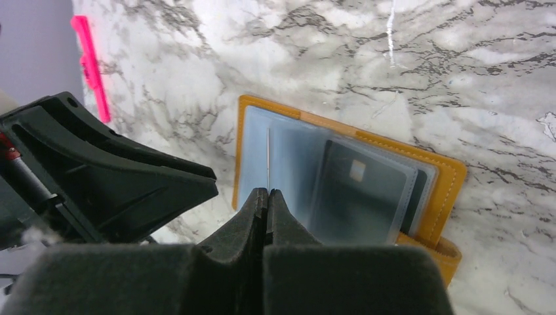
**I'm trying to tell which is farther from the camera, the surface at (168, 77) or the surface at (457, 261).
[A] the surface at (168, 77)
[B] the surface at (457, 261)**
A

**What depth does the camera see the surface at (119, 225) at?
[A] 19.0 centimetres
[B] 9.5 centimetres
[C] 37.8 centimetres
[D] 4.8 centimetres**
A

**How far is the surface at (119, 225) away from the surface at (457, 261)?
[A] 4.9 centimetres
[B] 20.1 centimetres
[C] 9.9 centimetres**
B

